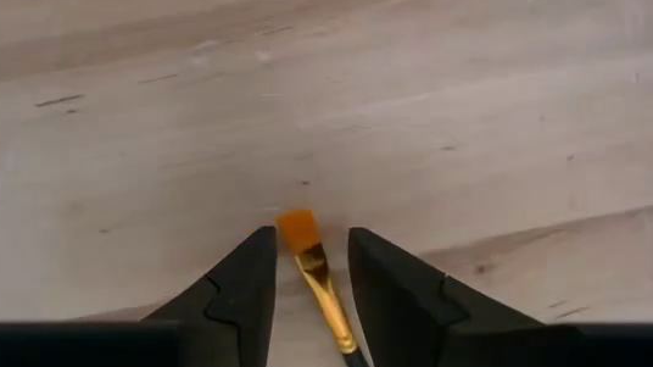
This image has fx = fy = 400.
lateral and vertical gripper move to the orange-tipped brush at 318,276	0.002 m to the right, 0.009 m down
